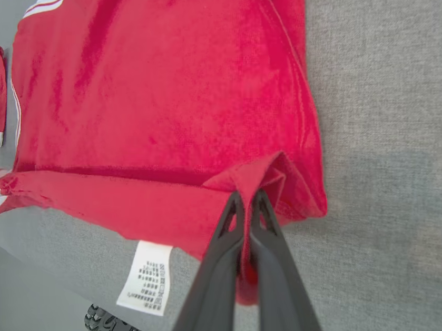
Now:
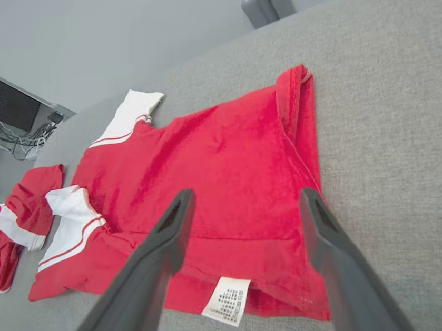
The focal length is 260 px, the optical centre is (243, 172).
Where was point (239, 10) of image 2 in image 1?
out of view
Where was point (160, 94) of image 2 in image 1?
out of view
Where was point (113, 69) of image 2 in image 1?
out of view
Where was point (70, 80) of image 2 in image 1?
out of view
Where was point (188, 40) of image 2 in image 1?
out of view
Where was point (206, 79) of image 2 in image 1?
out of view
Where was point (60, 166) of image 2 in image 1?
out of view
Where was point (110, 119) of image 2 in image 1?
out of view
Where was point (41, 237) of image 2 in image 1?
out of view
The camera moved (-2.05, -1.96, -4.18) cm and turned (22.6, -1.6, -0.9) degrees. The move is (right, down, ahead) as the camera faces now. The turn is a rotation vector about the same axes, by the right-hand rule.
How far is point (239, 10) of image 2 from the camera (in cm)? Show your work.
Same point in image 1: out of view, so can't triangulate
Depth by eye ~ 62.8 cm
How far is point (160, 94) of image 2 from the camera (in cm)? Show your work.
Same point in image 1: out of view, so can't triangulate
Depth by eye ~ 38.1 cm
